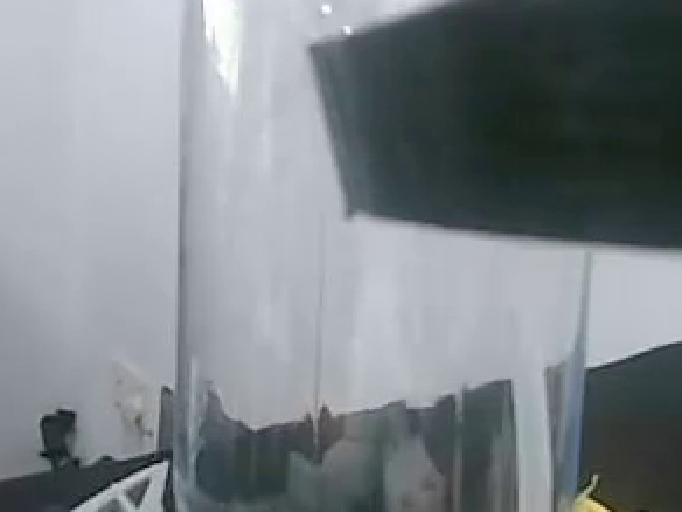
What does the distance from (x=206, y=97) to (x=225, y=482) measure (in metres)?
0.039

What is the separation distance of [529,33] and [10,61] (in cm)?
194.8

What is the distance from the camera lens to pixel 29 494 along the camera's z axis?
536 millimetres

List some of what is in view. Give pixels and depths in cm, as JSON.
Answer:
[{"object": "bottle", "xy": [328, 293], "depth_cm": 10.1}]

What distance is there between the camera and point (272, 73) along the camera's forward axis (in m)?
0.101

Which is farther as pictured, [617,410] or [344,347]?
[617,410]

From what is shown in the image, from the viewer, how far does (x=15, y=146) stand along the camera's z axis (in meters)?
1.928

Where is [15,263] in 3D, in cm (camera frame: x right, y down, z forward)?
(-60.5, 1.3, 195.5)

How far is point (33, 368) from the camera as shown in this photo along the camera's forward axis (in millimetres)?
2002

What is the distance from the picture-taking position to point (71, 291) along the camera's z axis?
6.629 feet

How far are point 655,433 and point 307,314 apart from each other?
64.0 cm

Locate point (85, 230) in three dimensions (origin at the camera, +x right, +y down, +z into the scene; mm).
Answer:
(-482, -48, 1989)

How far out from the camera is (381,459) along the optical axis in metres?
0.102

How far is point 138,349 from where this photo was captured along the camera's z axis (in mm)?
1817

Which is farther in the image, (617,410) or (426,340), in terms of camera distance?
(617,410)

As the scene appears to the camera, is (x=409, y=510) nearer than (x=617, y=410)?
Yes

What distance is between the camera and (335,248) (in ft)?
0.331
